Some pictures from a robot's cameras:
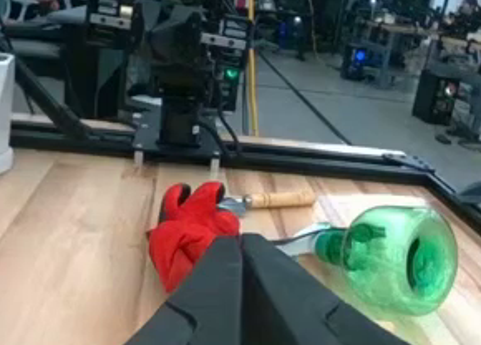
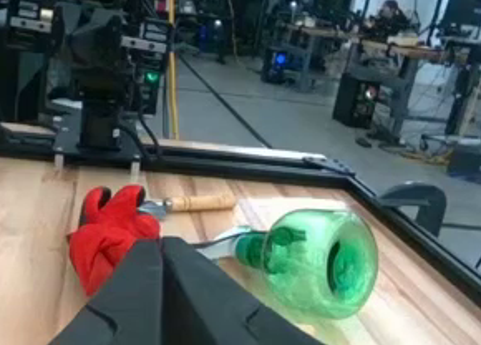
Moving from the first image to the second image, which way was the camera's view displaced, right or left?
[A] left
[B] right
[B]
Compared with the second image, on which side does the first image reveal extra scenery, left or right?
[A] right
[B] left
[B]
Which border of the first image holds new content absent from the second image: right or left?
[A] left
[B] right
[A]
